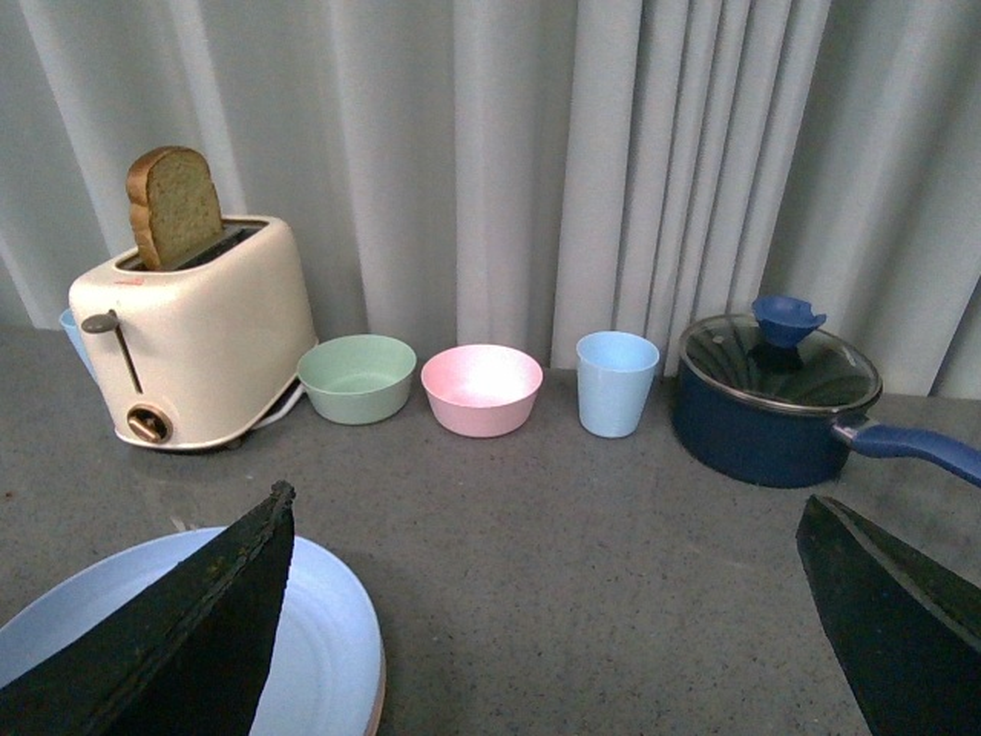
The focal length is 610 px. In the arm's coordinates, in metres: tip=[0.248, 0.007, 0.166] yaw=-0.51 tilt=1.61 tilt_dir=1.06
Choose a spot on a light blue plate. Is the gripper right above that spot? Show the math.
Light blue plate: pixel (331, 644)
Where the gripper would land: below the picture
Offset right in the picture: about -0.109 m
Offset up in the picture: about 0.168 m
Picture right, in the arm's axes = (cos(yaw), sin(yaw)) = (cos(-0.51), sin(-0.51)) = (0.873, -0.488)
Picture up, in the arm's axes = (-sin(yaw), cos(yaw)) = (0.488, 0.873)
Move = offset right * picture right + offset up * picture up = -0.109 * (0.873, -0.488) + 0.168 * (0.488, 0.873) = (-0.013, 0.200) m
Target = tip + move = (0.248, 0.007) + (-0.013, 0.200) = (0.235, 0.207) m
Distance to move = sqrt((-0.013)^2 + 0.200^2) = 0.200 m
Lined up (within 0.02 m)? 0.200 >= 0.02, so no
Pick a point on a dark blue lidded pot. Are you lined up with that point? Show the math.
Dark blue lidded pot: pixel (779, 397)
Where the gripper would land: below the picture
Offset right in the picture: about 0.219 m
Offset up in the picture: about 0.342 m
Picture right, in the arm's axes = (cos(yaw), sin(yaw)) = (cos(-0.51), sin(-0.51)) = (0.873, -0.488)
Picture up, in the arm's axes = (-sin(yaw), cos(yaw)) = (0.488, 0.873)
Move = offset right * picture right + offset up * picture up = 0.219 * (0.873, -0.488) + 0.342 * (0.488, 0.873) = (0.358, 0.192) m
Target = tip + move = (0.248, 0.007) + (0.358, 0.192) = (0.606, 0.199) m
Distance to move = sqrt(0.358^2 + 0.192^2) = 0.406 m
Lined up (within 0.02 m)? 0.406 >= 0.02, so no
